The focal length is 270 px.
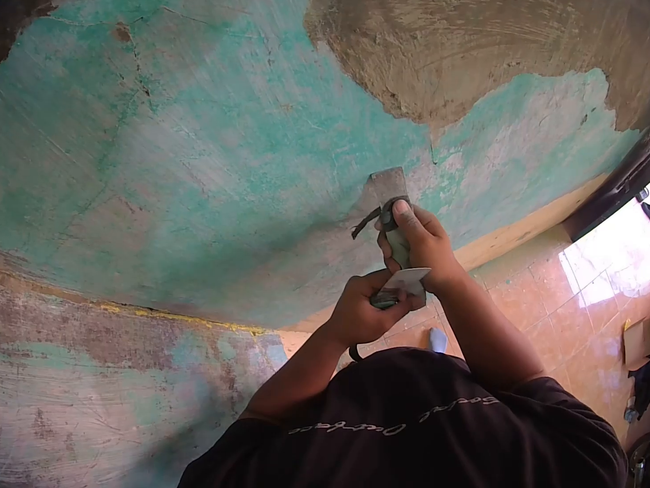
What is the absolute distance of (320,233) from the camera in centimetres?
36.6

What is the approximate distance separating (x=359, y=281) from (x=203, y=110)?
0.25 meters

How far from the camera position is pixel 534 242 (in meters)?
1.20

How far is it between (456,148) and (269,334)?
688 millimetres

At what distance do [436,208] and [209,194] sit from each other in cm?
34.3

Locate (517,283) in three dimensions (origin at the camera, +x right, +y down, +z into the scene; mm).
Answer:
(1009, 191, 1154)

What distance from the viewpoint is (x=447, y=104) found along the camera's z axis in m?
0.21

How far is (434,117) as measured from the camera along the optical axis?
0.22 metres

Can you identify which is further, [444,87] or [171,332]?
[171,332]

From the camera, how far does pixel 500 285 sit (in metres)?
1.18

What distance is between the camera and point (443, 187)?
1.184 ft

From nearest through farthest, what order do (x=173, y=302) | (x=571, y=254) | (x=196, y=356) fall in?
(x=173, y=302)
(x=196, y=356)
(x=571, y=254)

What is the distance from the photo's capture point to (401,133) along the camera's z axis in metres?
0.23

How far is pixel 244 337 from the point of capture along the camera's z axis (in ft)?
2.06

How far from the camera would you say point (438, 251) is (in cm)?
27.0

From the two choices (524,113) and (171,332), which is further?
(171,332)

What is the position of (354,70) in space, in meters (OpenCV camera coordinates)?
(0.020, -0.119, 0.158)

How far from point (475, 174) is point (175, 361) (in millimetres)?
563

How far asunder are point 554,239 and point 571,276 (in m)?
0.24

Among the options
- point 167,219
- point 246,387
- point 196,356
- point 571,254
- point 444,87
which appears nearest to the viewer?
point 444,87

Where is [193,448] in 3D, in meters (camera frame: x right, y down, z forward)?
(-0.214, 0.324, 0.307)

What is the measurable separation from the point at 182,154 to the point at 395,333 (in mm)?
1268

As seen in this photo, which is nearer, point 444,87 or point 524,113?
point 444,87
